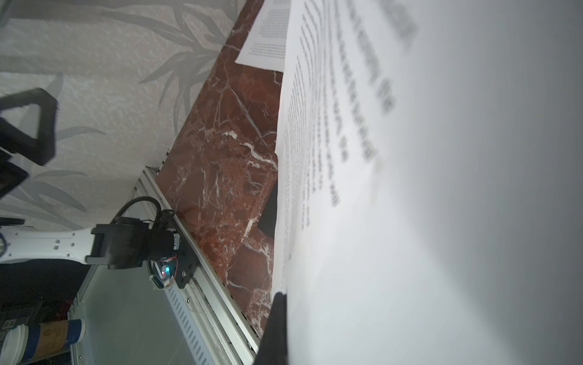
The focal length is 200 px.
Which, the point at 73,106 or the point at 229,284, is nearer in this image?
the point at 229,284

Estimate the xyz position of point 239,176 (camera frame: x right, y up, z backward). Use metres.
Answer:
(-0.095, 0.016, -0.434)

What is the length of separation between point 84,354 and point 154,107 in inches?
28.01

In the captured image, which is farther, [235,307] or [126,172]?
[126,172]

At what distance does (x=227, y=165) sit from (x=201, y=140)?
0.140m

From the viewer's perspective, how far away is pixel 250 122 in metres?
0.453

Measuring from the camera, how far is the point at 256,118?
446 millimetres

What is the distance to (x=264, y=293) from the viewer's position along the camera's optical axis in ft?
1.122

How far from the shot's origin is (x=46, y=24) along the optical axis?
42.7 centimetres

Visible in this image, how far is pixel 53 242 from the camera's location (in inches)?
14.82

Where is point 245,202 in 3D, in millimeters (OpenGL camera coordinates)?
(-77, -33, -409)

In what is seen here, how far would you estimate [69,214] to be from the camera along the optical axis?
605 mm

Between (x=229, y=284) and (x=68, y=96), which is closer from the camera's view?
(x=229, y=284)

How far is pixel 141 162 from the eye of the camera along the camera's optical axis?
665mm

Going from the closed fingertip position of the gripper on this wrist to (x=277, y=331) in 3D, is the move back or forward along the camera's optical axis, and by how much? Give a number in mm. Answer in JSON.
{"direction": "back", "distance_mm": 26}

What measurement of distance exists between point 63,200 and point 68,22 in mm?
428

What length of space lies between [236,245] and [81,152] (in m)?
0.524

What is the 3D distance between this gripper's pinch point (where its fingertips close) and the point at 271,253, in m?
0.265

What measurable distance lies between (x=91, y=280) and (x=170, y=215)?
454mm

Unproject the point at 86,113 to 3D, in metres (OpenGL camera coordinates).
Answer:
(-0.510, 0.172, -0.527)

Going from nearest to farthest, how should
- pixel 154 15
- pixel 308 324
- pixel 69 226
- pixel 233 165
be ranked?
1. pixel 308 324
2. pixel 233 165
3. pixel 154 15
4. pixel 69 226

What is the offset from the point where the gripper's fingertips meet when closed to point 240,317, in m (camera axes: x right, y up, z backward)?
(-0.074, -0.166, -0.263)

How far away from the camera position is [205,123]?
21.56 inches

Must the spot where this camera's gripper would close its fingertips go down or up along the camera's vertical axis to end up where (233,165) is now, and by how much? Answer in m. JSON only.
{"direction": "up", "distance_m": 0.088}

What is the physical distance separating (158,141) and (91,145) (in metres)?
0.162

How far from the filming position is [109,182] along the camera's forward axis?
63.5cm

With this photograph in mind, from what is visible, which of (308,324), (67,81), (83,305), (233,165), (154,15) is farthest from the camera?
(83,305)
